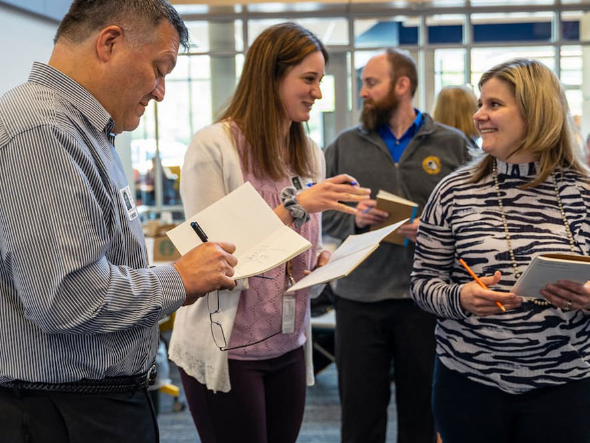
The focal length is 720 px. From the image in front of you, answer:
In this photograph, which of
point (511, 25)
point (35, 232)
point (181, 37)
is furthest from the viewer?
point (511, 25)

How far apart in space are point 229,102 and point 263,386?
841mm

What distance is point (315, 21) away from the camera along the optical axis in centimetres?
904

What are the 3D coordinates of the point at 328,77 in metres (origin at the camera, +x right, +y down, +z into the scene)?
(0.42, -1.85, 9.27)

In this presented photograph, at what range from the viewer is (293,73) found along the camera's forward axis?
2.11 meters

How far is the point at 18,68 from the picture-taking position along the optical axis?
194 inches

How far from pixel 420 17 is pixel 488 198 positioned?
24.8 ft

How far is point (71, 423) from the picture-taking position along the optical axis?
4.23ft

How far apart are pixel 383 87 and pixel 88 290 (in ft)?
6.70

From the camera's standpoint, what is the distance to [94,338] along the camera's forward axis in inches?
50.6

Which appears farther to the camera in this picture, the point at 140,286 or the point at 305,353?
the point at 305,353

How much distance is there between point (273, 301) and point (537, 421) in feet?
2.55

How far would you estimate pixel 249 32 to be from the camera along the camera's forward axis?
29.7 feet

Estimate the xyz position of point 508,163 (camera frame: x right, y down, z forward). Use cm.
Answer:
(59, -16, 200)

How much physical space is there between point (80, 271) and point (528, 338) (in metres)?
1.22

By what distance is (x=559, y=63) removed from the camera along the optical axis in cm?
928

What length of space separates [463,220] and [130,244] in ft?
3.24

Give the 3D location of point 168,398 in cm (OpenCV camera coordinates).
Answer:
(-82, 115, 469)

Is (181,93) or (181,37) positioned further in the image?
(181,93)

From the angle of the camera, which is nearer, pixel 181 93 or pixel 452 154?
pixel 452 154

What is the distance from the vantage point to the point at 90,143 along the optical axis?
131 centimetres

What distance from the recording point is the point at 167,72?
1.41 meters

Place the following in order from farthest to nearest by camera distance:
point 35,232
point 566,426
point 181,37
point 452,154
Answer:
point 452,154 → point 566,426 → point 181,37 → point 35,232
